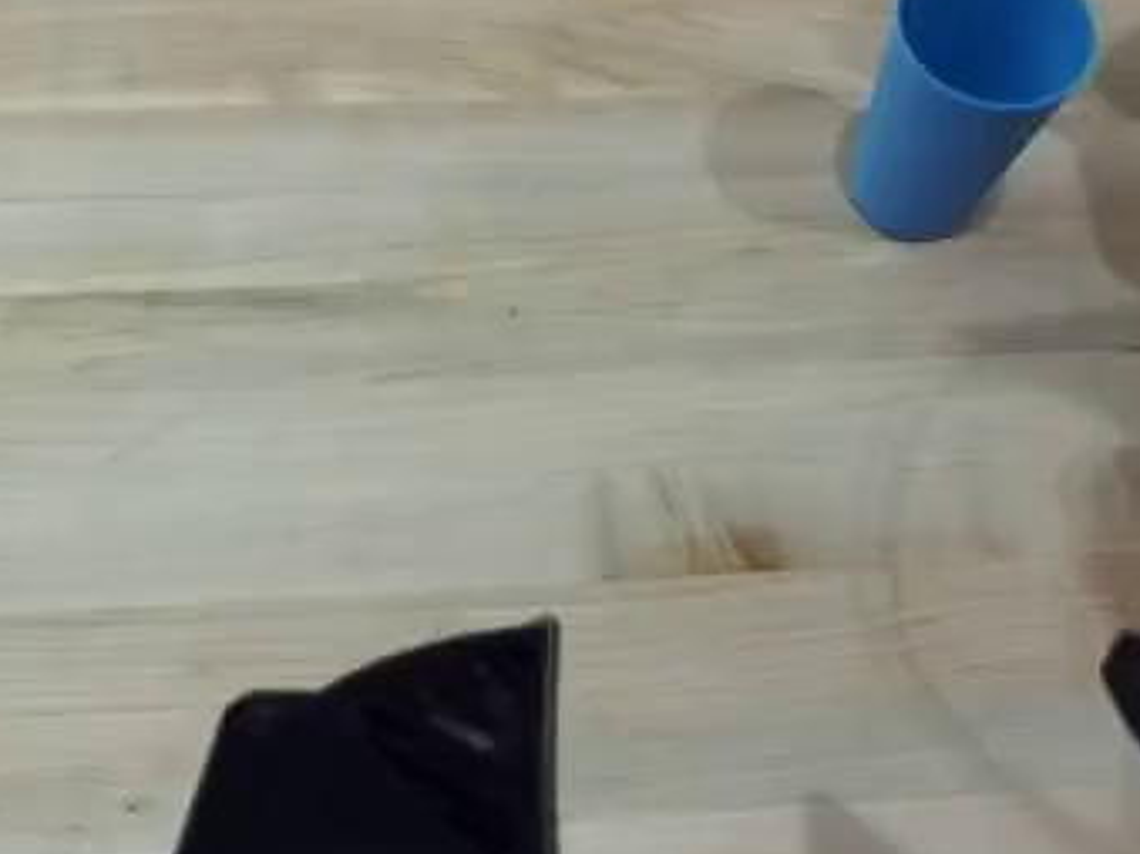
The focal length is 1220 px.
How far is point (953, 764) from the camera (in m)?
0.465
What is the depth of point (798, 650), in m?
0.477
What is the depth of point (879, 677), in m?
0.475
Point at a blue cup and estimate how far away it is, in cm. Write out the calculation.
Location: (990, 58)
Edge pixels: (890, 38), (1023, 146)
Size in pixels = √((1023 − 890)² + (146 − 38)²) = 171 px
Physical size ≈ 6.6 cm
Distance from the camera = focal length × physical size ÷ size in pixels = 1220 × 6.6 ÷ 171 = 47.1 cm
